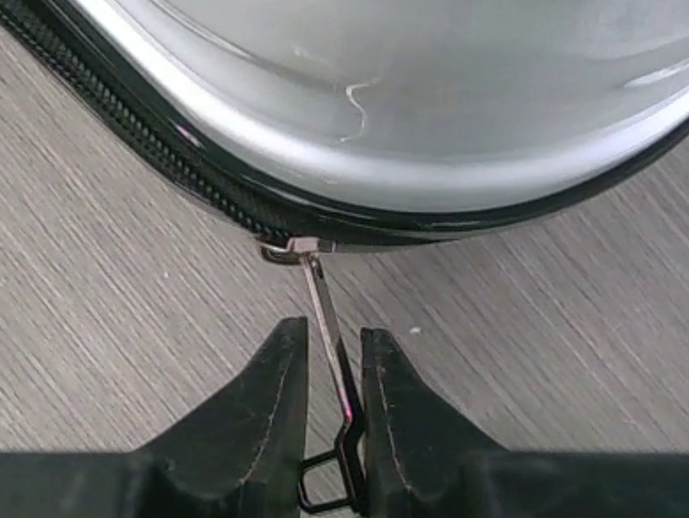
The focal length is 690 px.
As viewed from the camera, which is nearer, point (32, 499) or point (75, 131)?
point (32, 499)

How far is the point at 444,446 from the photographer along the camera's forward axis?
0.269 feet

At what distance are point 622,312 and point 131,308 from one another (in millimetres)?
179

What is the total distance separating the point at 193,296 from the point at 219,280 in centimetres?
1.1

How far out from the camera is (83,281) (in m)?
0.245

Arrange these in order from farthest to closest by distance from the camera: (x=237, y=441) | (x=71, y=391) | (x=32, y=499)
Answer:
(x=71, y=391)
(x=237, y=441)
(x=32, y=499)

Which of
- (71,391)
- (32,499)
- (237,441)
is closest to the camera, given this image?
(32,499)

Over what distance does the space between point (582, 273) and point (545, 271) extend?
0.047 feet

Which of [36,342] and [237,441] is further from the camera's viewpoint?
[36,342]

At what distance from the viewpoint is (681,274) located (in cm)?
26.0

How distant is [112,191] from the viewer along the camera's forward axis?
0.814 feet

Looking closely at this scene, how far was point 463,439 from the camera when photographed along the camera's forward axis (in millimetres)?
86

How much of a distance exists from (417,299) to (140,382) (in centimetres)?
10.3

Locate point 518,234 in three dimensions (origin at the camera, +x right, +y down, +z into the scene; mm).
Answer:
(65, -9, 256)

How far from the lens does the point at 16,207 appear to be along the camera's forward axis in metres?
0.245

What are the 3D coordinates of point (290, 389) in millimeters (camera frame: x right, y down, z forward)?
(-8, 20, 105)

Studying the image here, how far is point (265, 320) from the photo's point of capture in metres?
0.248

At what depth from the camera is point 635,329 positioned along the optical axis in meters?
0.257

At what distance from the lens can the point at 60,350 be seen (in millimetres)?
242

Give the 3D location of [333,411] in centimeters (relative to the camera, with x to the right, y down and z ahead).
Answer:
(-0.4, 5.4, 24.7)

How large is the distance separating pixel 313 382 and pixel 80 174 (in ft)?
0.368

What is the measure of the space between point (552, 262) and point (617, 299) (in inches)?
1.11
